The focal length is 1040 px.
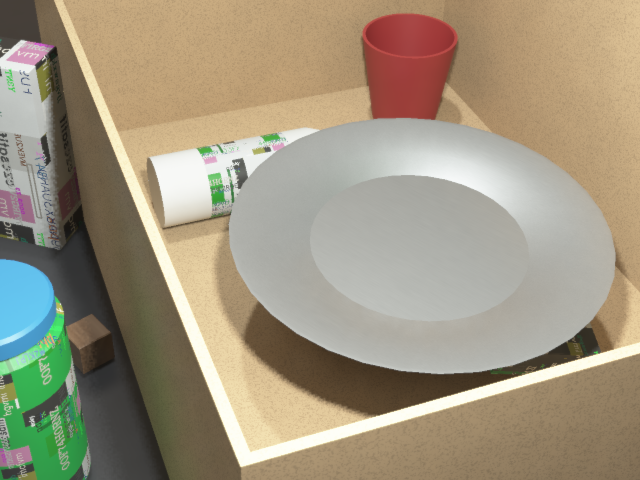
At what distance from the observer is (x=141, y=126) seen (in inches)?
39.37

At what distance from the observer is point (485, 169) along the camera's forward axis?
782 millimetres

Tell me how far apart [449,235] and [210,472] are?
0.30 m

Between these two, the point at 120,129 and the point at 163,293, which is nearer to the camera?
the point at 163,293

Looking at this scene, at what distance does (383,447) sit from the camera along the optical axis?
437mm

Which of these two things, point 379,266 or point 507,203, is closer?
point 379,266

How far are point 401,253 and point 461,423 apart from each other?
0.28 meters

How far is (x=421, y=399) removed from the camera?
0.73 metres

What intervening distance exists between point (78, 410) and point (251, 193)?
0.20m

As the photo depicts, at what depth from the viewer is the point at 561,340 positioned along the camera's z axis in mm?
643

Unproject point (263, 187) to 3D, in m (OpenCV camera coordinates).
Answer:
(-0.041, -0.038, 0.748)

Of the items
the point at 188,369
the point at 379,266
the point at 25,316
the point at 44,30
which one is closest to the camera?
the point at 188,369

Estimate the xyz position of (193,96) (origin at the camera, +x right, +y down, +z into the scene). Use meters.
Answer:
(-0.122, -0.138, 1.001)

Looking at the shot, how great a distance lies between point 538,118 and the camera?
0.92 meters

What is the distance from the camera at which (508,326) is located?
659 millimetres

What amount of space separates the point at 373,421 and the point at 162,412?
0.24 meters

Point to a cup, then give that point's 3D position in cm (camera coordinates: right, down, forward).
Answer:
(406, 75), at (7.9, -15.0, 95.0)

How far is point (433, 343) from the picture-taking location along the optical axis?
645mm
